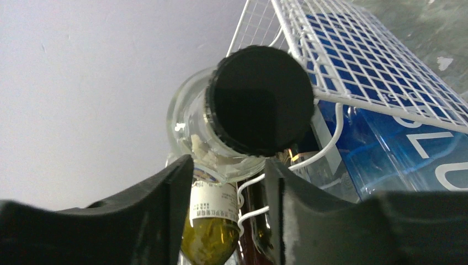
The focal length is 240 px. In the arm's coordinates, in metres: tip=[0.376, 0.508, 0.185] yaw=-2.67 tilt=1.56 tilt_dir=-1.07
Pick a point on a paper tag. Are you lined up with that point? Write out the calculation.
Paper tag: pixel (213, 198)
Going straight down, the gripper lands at: (358, 187)
Offset right in the image ≈ -0.131 m
Offset up in the image ≈ 0.032 m (measured parallel to the ground, though from here the point appears below the landing spot)
Image right, in the arm's axes = (cos(yaw), sin(yaw)) = (cos(-2.67), sin(-2.67)) = (-0.891, -0.454)
Image up, in the arm's axes = (-sin(yaw), cos(yaw)) = (0.454, -0.891)
Move = offset right × image right + offset up × image up = -0.131 × (-0.891, -0.454) + 0.032 × (0.454, -0.891) = (0.131, 0.031) m
Target = tip + move = (0.376, 0.508) + (0.131, 0.031) = (0.507, 0.539) m
Length of the move = √(0.131² + 0.031²) = 0.135 m
Lined up (within 0.02 m)? 0.135 ≥ 0.02, so no
